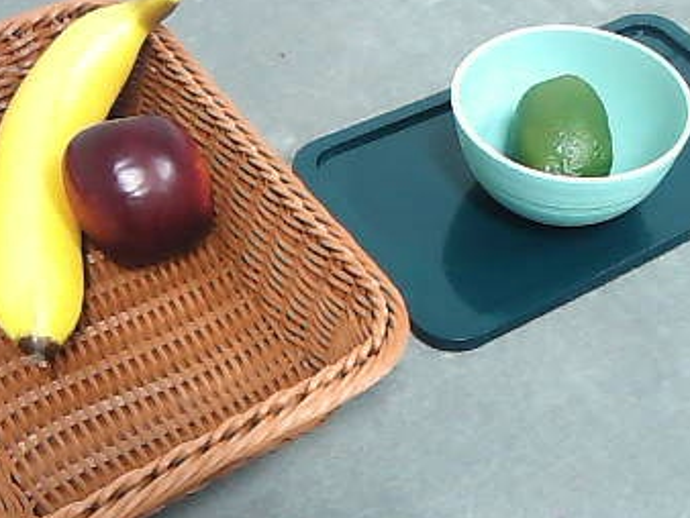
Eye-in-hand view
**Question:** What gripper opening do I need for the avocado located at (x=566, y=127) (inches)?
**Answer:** Somewhere near 1.9 inches.

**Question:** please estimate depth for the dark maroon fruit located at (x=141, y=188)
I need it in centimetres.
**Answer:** Its depth is about 40.6 centimetres.

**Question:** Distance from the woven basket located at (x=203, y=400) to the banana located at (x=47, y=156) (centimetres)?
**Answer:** Roughly 13.7 centimetres in a straight line.

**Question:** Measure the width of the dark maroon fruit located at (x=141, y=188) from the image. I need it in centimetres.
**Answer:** That'd be about 6.1 centimetres.

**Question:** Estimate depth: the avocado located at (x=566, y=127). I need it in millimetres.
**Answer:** The avocado located at (x=566, y=127) sits about 461 millimetres away.

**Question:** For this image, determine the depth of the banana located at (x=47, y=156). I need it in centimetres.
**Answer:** Its depth is about 42.7 centimetres.

